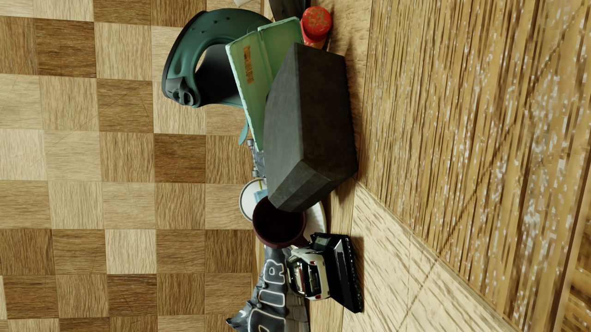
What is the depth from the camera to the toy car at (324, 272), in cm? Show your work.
Opposite edges: (347, 235), (348, 309)
True size parallel to the image plane: about 10.0 cm
Size in pixels = sqrt((348 - 347)^2 + (309 - 235)^2) = 74 px
Focal length: about 420 px
Distance from the camera = focal length * true size / size in pixels = 420 * 10.0 / 74 = 56.8 cm
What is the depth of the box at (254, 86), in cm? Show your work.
Opposite edges: (289, 17), (242, 140)
True size parallel to the image plane: about 21.3 cm
Size in pixels = sqrt((289 - 242)^2 + (140 - 17)^2) = 132 px
Distance from the camera = focal length * true size / size in pixels = 420 * 21.3 / 132 = 67.8 cm
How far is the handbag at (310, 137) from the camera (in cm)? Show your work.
Opposite edges: (294, 43), (313, 205)
True size parallel to the image plane: about 23.7 cm
Size in pixels = sqrt((313 - 294)^2 + (205 - 43)^2) = 163 px
Distance from the camera = focal length * true size / size in pixels = 420 * 23.7 / 163 = 61.1 cm
